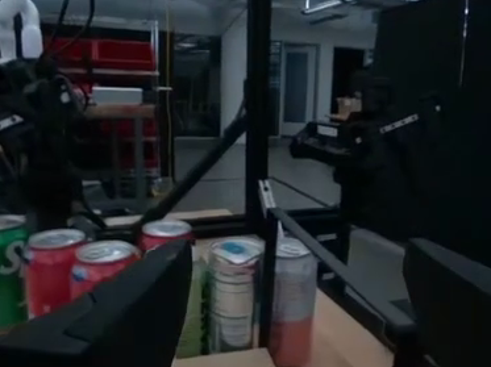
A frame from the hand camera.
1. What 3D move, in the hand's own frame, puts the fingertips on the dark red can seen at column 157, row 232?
13.0 centimeters to the left, 15.4 centimeters down, 33.0 centimeters forward
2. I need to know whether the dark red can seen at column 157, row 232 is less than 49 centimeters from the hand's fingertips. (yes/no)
yes
